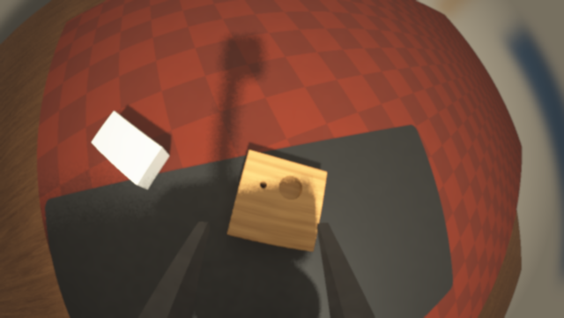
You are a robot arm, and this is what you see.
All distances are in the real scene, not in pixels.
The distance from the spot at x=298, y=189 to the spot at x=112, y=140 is 6.2 inches.
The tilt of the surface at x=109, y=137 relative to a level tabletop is 0°.
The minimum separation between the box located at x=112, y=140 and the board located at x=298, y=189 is 2.5 inches.
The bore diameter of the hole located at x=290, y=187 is 0.7 inches.
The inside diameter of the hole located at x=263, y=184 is 0.2 inches.
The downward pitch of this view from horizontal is 68°.
